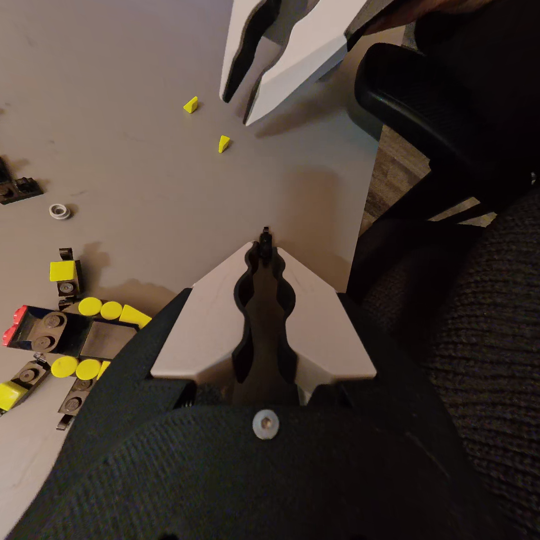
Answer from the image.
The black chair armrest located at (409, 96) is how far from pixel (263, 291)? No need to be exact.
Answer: 195 millimeters
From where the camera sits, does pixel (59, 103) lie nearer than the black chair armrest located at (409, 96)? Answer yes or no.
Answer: yes
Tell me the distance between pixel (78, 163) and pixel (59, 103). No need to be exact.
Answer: 37 millimeters
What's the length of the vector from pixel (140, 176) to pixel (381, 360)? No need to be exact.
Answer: 154 millimeters
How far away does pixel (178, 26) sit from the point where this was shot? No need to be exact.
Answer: 167 millimeters
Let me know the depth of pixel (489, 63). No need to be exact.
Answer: 165 millimeters
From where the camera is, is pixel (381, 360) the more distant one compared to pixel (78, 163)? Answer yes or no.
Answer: no
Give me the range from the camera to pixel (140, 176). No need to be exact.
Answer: 135 millimeters
